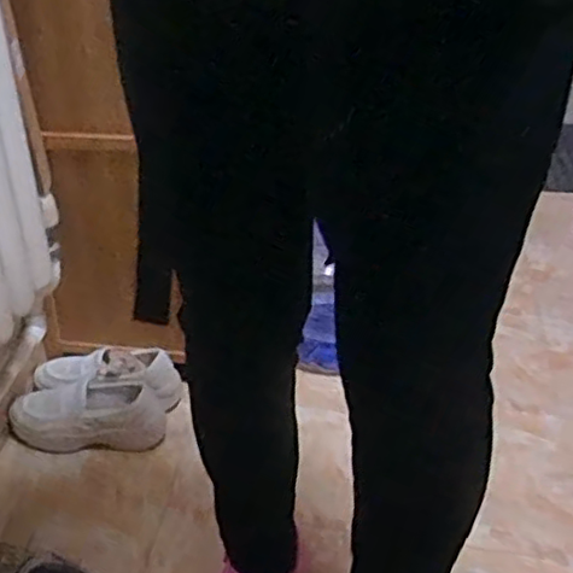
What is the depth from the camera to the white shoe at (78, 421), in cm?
121.0
